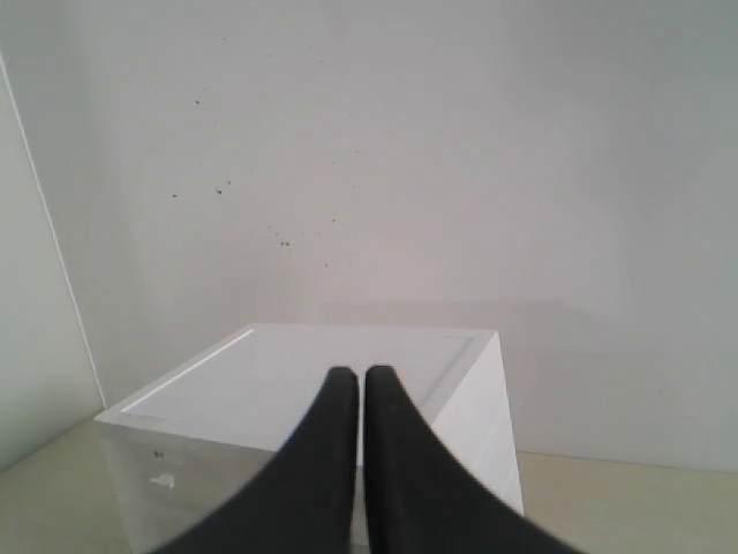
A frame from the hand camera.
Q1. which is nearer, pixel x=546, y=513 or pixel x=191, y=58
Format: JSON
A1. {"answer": "pixel x=546, y=513"}

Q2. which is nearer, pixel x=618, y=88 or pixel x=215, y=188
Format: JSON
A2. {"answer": "pixel x=618, y=88"}

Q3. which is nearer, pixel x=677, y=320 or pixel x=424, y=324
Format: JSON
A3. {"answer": "pixel x=677, y=320"}

